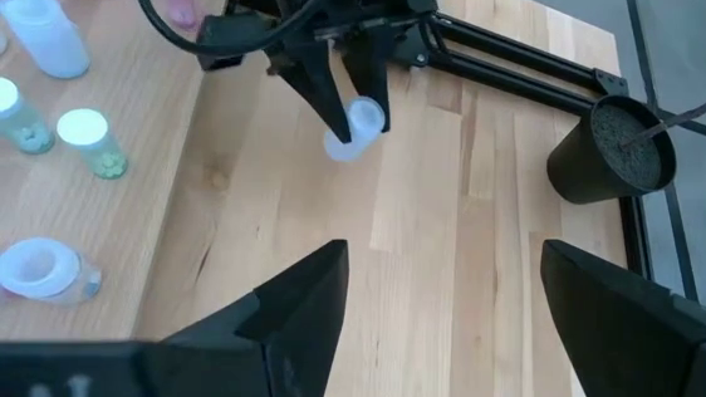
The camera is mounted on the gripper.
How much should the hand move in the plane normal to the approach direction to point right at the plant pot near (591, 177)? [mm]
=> right: 200 mm, down: 88 mm
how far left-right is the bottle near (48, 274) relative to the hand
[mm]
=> left: 214 mm
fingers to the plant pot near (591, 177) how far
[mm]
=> 405 mm
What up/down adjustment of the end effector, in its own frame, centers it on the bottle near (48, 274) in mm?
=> down: 66 mm
